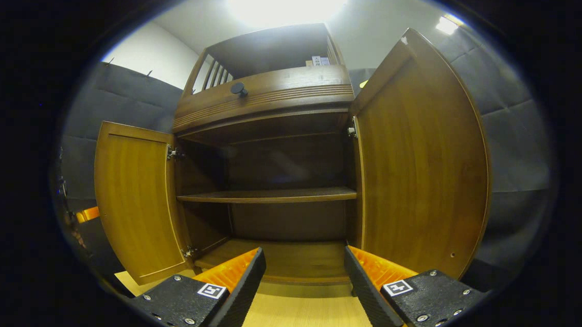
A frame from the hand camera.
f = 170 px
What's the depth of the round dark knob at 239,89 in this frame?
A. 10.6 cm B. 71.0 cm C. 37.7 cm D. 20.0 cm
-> C. 37.7 cm
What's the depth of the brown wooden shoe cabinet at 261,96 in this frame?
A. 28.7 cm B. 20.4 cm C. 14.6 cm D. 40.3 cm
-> D. 40.3 cm
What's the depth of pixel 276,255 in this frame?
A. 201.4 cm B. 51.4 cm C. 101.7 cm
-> B. 51.4 cm
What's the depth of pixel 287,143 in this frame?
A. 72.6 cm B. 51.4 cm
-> A. 72.6 cm
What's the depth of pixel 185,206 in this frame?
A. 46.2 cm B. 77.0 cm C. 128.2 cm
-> A. 46.2 cm
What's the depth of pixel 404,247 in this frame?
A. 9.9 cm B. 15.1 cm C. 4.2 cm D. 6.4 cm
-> B. 15.1 cm
